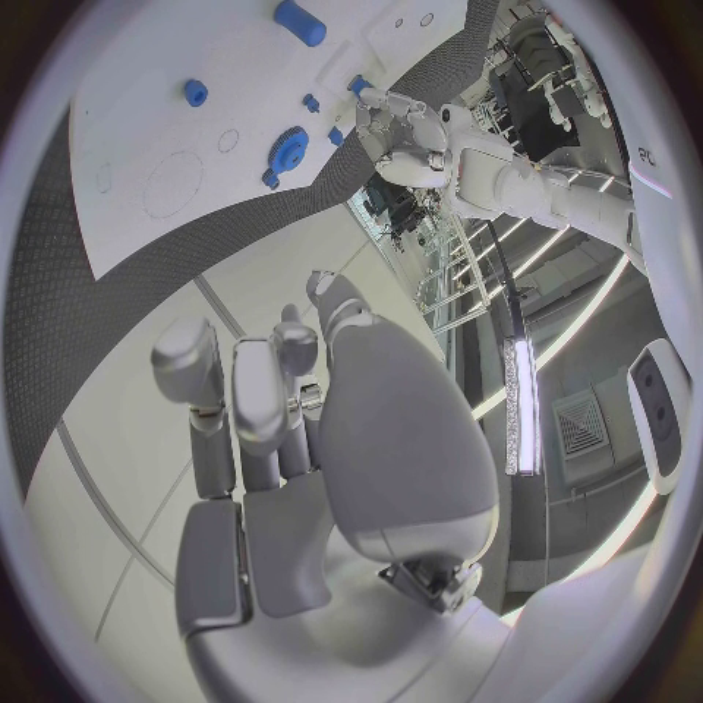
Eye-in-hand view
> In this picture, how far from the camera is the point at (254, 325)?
The camera is 94.1 centimetres from the point at (254, 325).
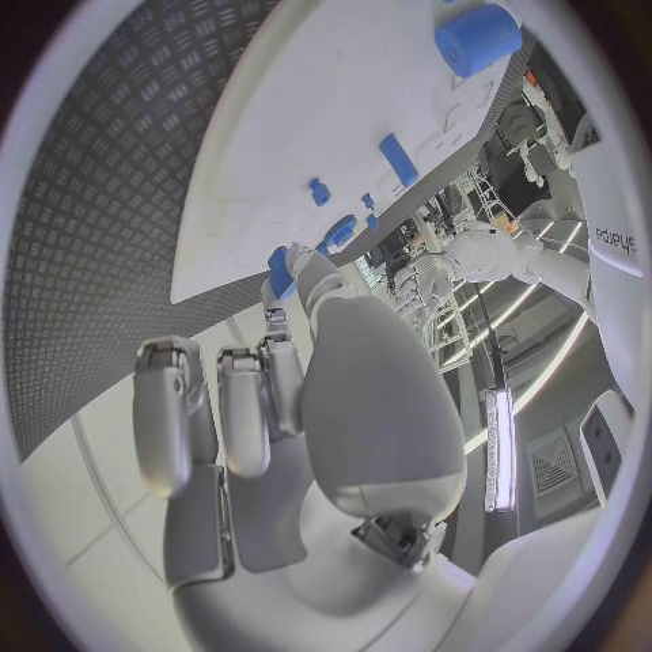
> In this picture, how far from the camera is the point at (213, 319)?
The camera is 30.1 centimetres from the point at (213, 319).
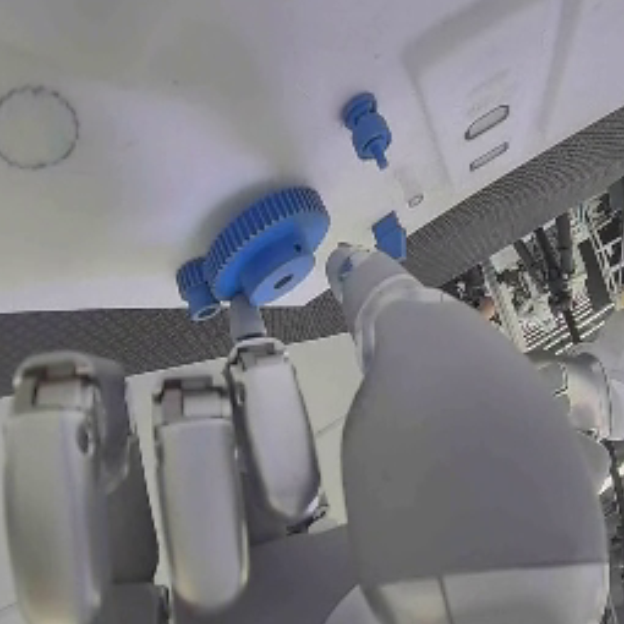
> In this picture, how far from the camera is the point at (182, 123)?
The camera is 9.1 centimetres from the point at (182, 123).
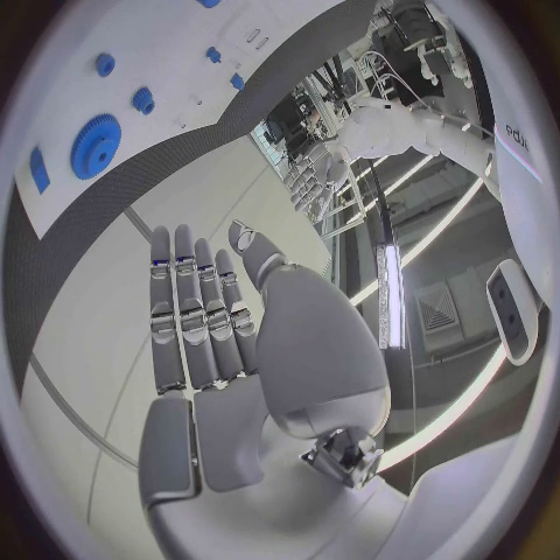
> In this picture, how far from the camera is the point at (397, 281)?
The camera is 56.7 centimetres from the point at (397, 281).
